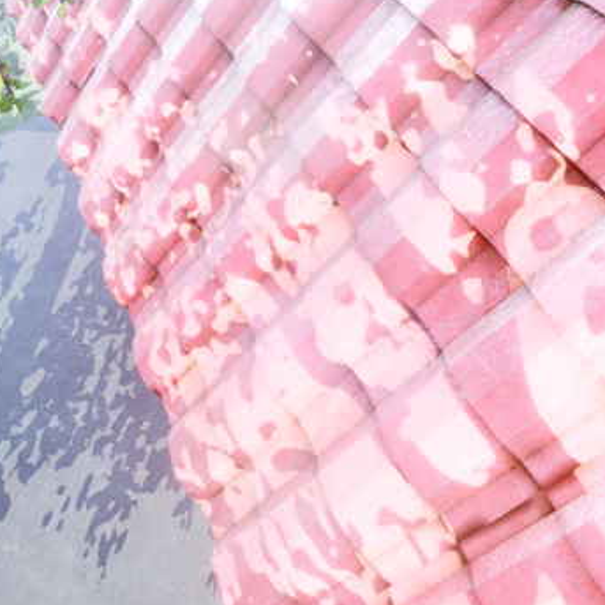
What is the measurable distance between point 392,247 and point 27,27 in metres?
4.59

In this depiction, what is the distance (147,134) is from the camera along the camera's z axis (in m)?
3.58

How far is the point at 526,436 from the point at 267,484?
1.35m

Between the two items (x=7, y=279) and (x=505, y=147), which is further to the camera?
(x=7, y=279)

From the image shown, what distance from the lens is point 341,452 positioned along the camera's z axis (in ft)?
8.36

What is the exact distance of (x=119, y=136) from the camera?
3822mm

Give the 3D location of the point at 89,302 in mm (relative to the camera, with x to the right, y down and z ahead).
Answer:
(-2870, -40, 7618)

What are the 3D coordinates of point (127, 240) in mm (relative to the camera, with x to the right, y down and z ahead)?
(-1156, -424, 3697)

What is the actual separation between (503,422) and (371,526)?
74 cm

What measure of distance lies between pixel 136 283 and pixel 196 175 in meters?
0.87

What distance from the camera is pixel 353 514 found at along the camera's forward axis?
246 centimetres

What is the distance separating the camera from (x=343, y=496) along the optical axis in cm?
249

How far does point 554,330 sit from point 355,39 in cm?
162

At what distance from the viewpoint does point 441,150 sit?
222cm

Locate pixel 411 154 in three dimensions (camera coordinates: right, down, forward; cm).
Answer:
(48, -66, 242)

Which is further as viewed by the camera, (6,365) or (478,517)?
(6,365)

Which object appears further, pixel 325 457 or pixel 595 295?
pixel 325 457

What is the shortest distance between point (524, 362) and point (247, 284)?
1.47 meters

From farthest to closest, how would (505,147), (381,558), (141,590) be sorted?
(141,590)
(381,558)
(505,147)

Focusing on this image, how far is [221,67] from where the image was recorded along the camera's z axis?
3.25 metres

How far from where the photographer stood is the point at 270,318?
291 centimetres

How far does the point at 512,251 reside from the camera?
2104 mm

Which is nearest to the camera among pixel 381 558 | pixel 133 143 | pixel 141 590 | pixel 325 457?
pixel 381 558
